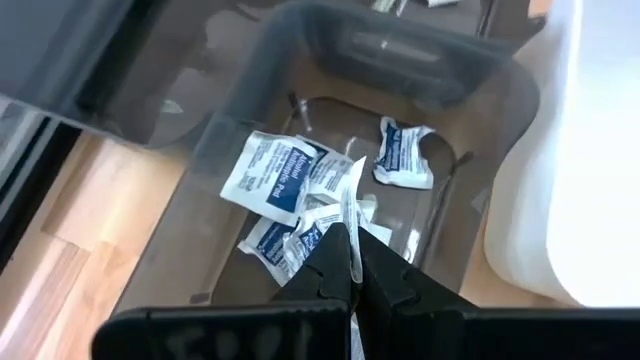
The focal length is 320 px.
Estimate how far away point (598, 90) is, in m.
0.182
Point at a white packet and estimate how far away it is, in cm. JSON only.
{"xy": [267, 181], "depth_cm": 18.6}
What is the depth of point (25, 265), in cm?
22.3
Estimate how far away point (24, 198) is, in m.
0.224
